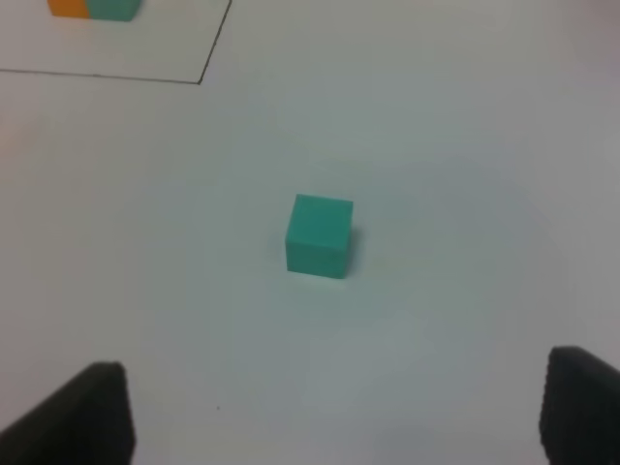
**Question:** Range to the teal cube near <319, 235>? Reply in plain English.
**Answer:** Maybe 15.4 in.

**Question:** The surface at <449, 195> — depth? Reply in plain English.
**Answer:** 18.3 in.

**Question:** Is the surface at <408, 104> at less than 30 in from the camera?
**Answer:** yes

**Question:** Find the depth of the surface at <269, 404>. Reply in plain English.
**Answer:** It's 14.2 in away.

